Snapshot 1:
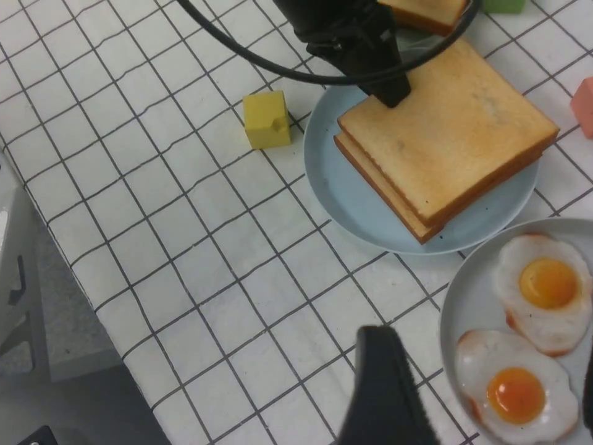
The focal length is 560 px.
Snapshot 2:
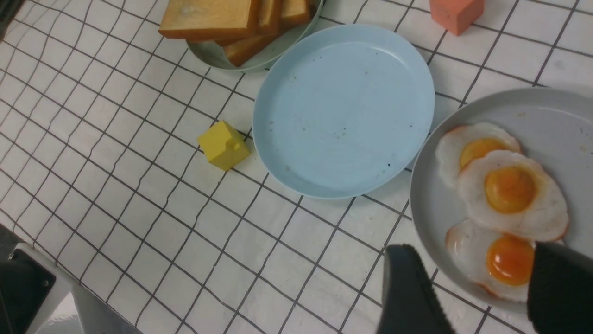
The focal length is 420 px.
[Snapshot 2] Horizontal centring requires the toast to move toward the right.
